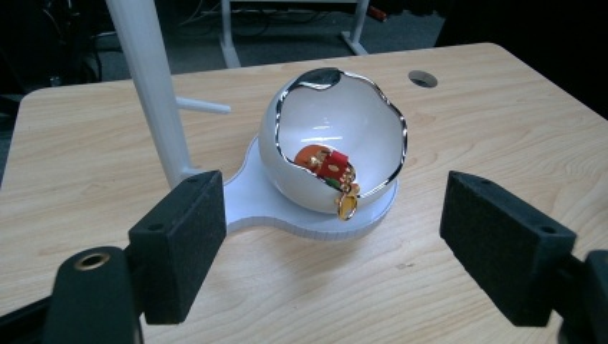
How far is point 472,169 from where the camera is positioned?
18.57 inches

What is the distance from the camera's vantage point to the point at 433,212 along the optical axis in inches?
15.96

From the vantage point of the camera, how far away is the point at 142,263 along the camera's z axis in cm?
6.7

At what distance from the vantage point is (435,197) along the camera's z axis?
425 millimetres

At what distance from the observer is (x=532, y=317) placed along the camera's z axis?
0.070 meters
